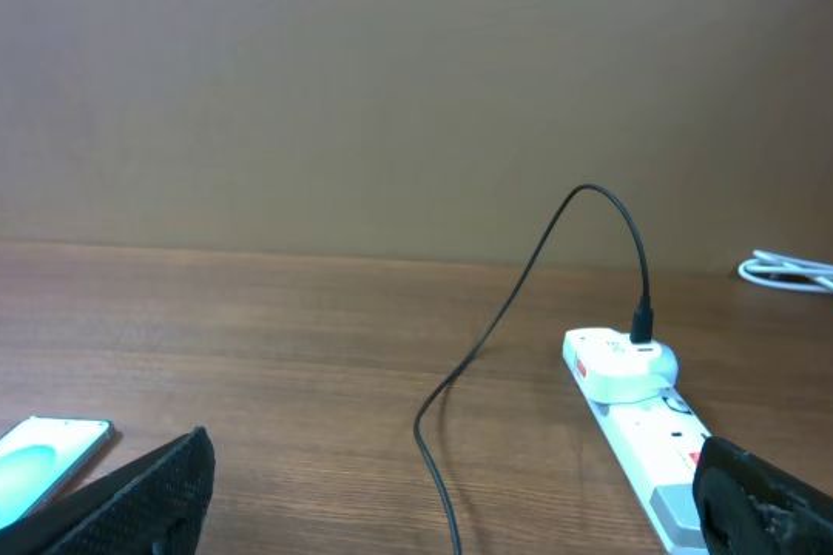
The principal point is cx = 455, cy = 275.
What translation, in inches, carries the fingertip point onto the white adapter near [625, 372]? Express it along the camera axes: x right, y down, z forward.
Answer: (4.7, 1.3, 10.0)
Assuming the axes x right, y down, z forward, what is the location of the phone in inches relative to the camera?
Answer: (-10.7, 4.8, 12.4)
